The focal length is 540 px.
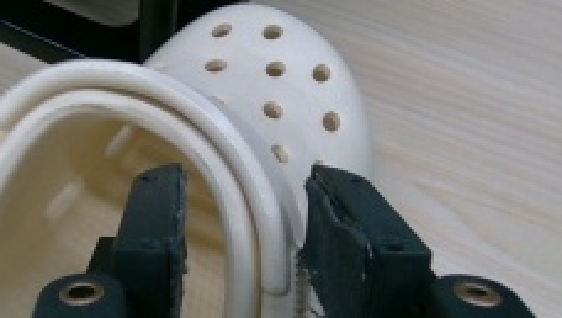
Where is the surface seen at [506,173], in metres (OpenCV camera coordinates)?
(0.108, 0.008, 0.280)

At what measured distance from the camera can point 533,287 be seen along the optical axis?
0.237 m

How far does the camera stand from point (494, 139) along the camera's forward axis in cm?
29.5

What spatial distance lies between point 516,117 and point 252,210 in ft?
0.837

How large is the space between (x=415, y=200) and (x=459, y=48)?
0.135m

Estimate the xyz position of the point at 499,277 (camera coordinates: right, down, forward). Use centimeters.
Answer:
(8.9, 4.9, 23.6)

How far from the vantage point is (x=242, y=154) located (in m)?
0.096

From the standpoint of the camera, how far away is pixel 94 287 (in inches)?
2.64

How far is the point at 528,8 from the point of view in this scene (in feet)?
1.313

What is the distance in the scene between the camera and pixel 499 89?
1.071ft

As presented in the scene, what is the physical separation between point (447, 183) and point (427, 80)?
7.6 centimetres

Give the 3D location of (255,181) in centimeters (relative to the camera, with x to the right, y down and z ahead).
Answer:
(-0.5, 0.4, 9.5)

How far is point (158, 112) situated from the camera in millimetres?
106

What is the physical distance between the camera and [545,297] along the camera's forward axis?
0.773ft

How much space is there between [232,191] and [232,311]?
0.021 meters

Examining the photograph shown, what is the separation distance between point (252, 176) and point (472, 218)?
18.4 cm

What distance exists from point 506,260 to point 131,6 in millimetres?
229

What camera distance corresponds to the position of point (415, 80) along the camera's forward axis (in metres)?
0.315
